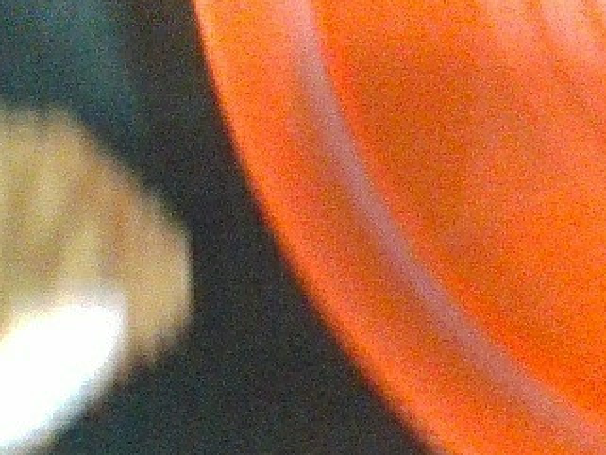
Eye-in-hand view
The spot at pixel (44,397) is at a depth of 4.1 in.
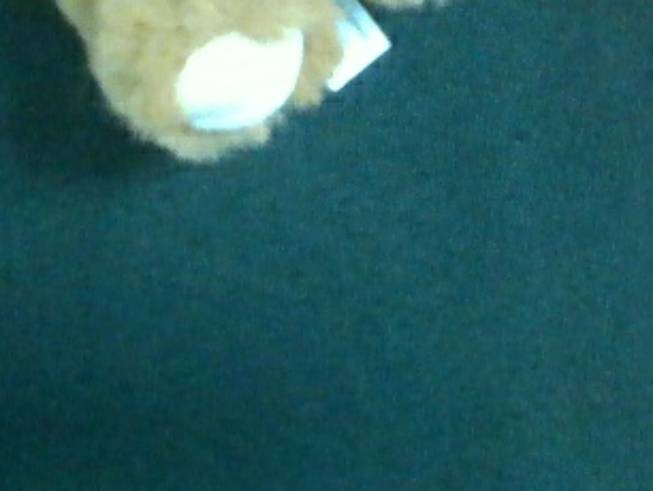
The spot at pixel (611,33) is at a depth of 8.9 in.
